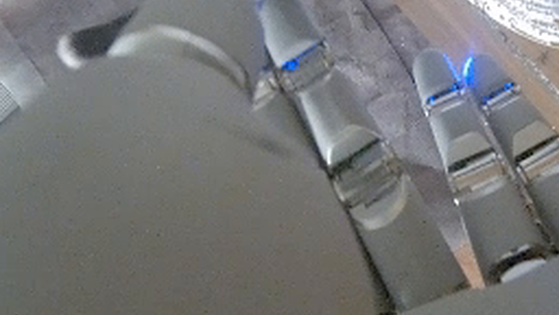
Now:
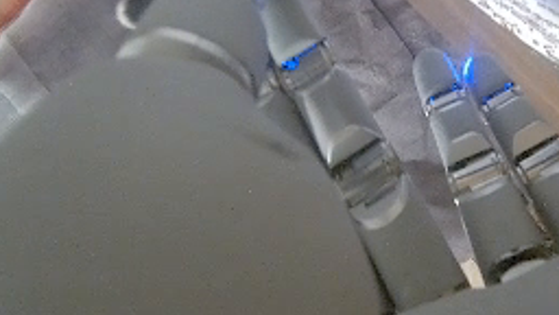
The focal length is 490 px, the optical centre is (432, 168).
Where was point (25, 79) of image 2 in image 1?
[9, 51]
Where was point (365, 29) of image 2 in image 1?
[355, 30]
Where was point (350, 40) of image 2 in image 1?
[340, 39]
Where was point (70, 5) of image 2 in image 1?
out of view
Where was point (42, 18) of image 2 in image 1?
out of view
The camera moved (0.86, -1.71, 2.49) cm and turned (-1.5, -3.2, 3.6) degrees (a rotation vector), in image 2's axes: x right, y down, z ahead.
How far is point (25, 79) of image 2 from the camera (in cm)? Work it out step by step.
In image 1: (9, 51)
Lens distortion: small, but non-square pixels can throw off triangulation
Depth by eye ≈ 64.1 cm
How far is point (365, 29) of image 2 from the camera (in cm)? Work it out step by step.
In image 1: (355, 30)
Lens distortion: small, but non-square pixels can throw off triangulation
Depth by eye ≈ 58.3 cm
